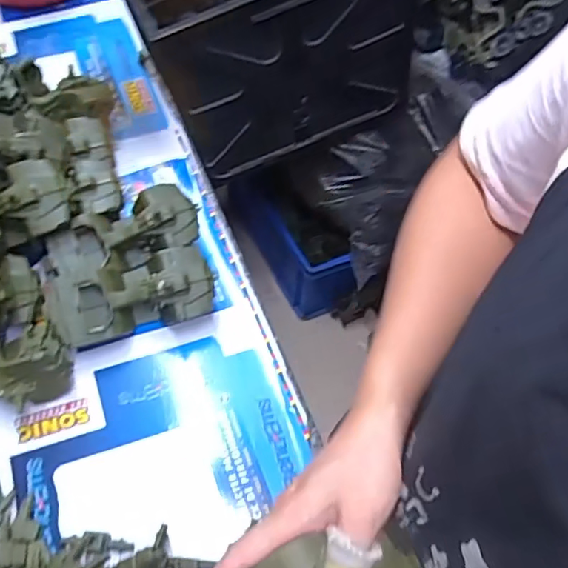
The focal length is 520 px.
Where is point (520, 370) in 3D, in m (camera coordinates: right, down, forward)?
(0.086, 0.033, 0.201)

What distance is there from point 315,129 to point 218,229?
18.61 inches

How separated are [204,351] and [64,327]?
15.6 centimetres

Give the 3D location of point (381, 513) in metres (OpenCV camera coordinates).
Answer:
(0.049, 0.119, 0.263)

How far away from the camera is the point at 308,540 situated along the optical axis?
0.264 metres

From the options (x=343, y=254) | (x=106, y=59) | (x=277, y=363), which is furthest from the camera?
(x=343, y=254)

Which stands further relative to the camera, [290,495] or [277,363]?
[277,363]

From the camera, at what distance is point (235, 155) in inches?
41.27

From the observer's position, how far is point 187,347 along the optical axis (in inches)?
23.11

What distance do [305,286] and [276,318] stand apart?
193mm

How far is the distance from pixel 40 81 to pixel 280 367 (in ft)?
1.819

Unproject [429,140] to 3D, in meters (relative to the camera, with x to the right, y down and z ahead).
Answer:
(0.299, -0.293, 1.201)

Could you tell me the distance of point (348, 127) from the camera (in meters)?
1.102

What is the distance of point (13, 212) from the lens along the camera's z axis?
538mm

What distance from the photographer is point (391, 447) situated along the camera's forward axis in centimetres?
28.2

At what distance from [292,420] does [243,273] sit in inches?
7.87

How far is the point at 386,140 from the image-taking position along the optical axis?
1.196 metres

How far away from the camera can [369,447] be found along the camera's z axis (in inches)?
11.09

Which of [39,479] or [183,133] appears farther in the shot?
[183,133]

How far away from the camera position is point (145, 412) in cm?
53.2

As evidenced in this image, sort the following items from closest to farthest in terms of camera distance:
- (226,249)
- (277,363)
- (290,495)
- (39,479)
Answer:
(290,495), (39,479), (277,363), (226,249)

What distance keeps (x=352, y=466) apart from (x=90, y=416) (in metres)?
0.351

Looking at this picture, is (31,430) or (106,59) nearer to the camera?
(31,430)
